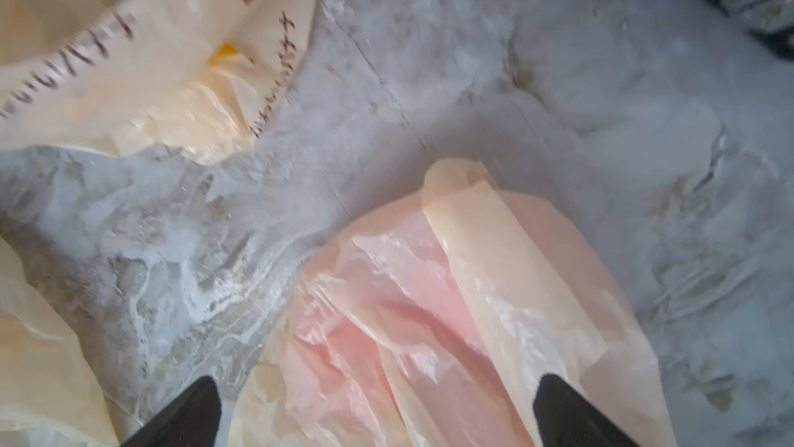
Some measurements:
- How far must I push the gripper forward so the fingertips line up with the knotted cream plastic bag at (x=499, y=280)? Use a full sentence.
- Moving straight along its axis, the tool tip reaches the level of the knotted cream plastic bag at (x=499, y=280) after 5 centimetres.
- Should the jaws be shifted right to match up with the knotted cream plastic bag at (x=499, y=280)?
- yes
